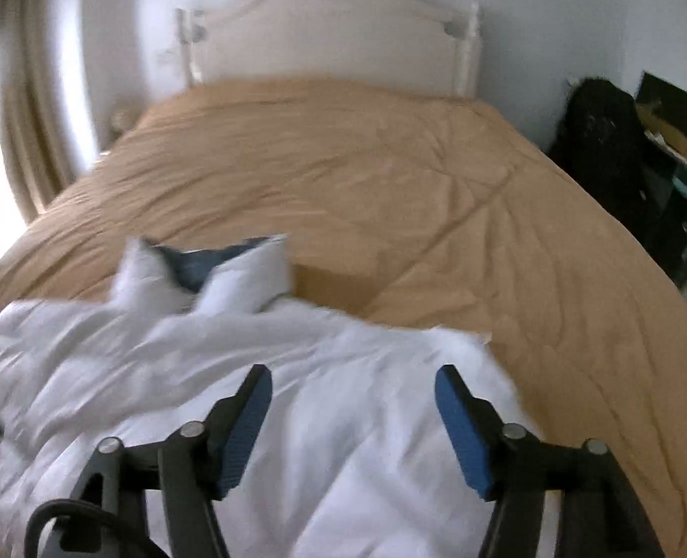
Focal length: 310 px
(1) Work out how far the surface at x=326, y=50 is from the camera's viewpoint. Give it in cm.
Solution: 116.5
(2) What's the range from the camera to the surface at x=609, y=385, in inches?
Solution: 9.9
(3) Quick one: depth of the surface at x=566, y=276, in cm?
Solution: 39.3
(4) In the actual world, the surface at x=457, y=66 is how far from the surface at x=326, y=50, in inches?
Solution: 24.5
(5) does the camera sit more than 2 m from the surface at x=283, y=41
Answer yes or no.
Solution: No
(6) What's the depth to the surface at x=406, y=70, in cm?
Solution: 119.7
